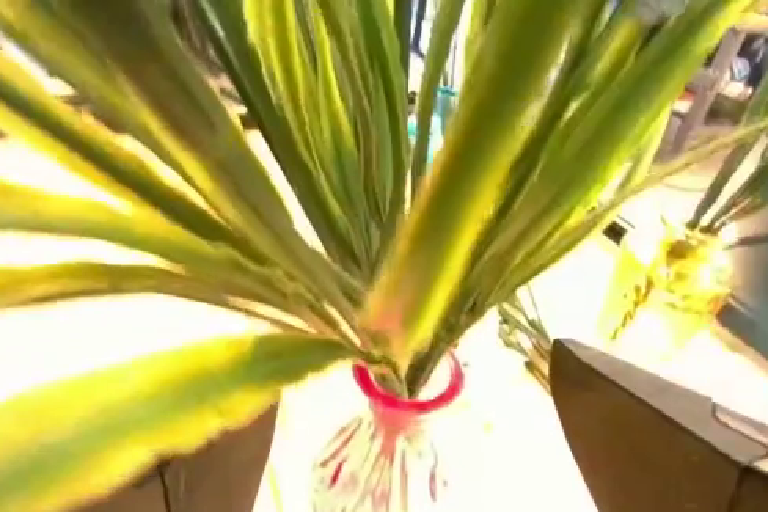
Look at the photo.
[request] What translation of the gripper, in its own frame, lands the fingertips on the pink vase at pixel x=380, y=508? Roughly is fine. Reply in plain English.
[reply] Approximately 0 in left, 3 in down and 2 in forward.
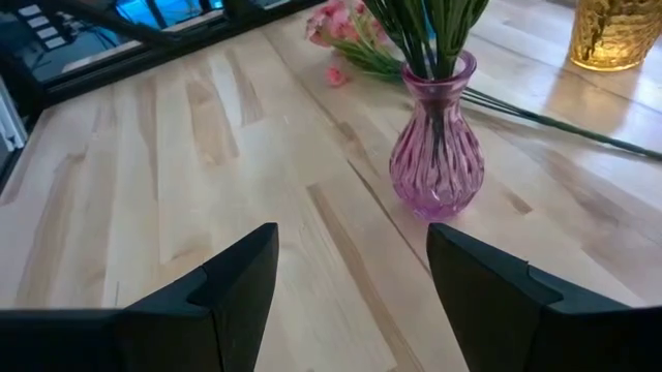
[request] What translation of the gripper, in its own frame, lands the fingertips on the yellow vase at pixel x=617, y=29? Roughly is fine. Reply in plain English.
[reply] Approximately 9 in right, 3 in up and 9 in forward.
